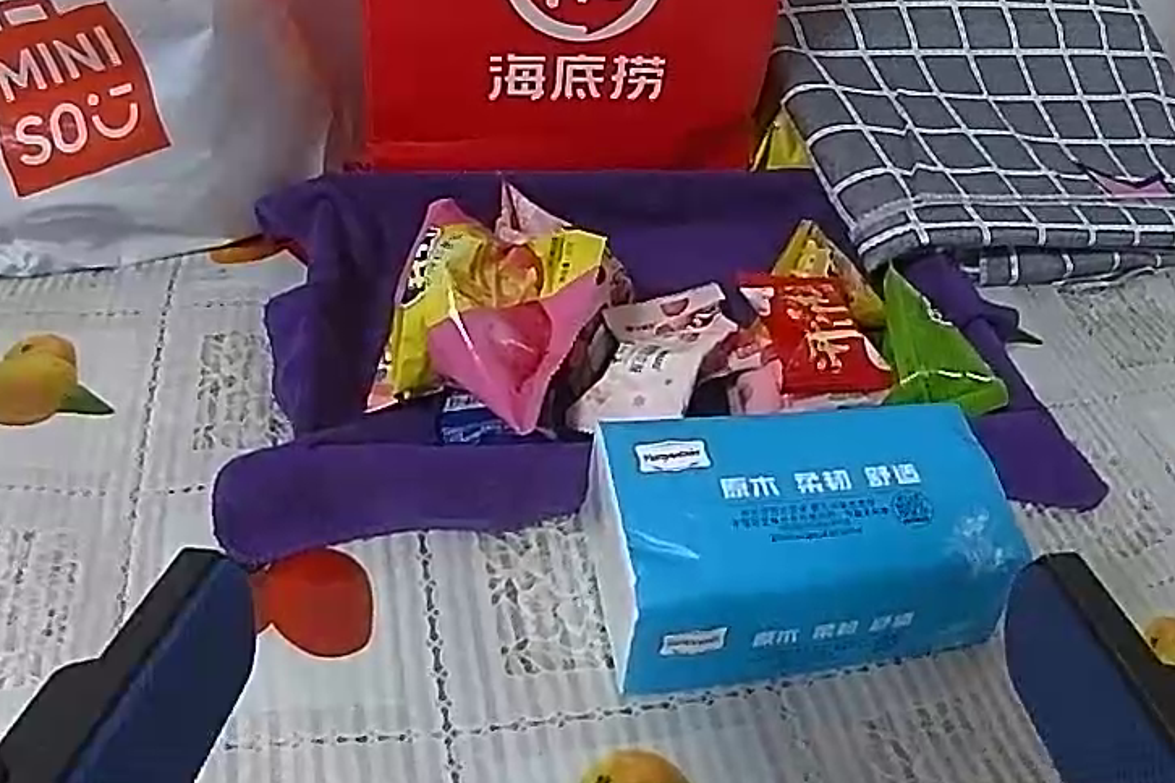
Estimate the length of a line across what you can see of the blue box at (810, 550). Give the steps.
Physical size: about 9.8 cm
Edges: (796, 414), (823, 668)
Size in the image = sqrt((823 - 796)^2 + (668 - 414)^2) = 255 px
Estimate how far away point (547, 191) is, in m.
0.547
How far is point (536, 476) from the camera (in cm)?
38.8
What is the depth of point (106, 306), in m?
0.467
